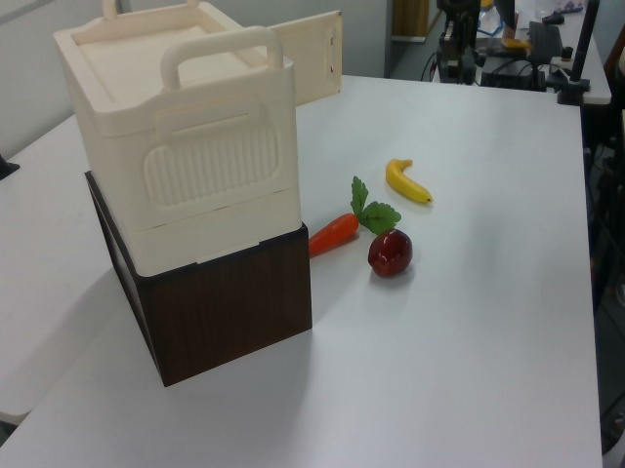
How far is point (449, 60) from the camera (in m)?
1.099
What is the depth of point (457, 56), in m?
1.071
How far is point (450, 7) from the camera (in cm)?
102.0
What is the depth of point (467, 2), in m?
1.011
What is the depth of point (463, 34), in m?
1.057
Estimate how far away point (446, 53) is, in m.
1.077
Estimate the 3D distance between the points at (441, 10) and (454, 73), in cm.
12.3
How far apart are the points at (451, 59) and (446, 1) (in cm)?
11.2
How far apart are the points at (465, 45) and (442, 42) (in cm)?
9.1
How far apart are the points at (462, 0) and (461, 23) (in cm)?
4.7
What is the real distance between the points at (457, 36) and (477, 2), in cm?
6.3
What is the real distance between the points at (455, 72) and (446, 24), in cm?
10.1
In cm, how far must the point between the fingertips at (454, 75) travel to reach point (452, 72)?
1.7
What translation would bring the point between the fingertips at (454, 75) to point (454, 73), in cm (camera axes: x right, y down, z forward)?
-0.4, 0.1, -1.8
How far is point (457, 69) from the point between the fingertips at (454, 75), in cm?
1.9
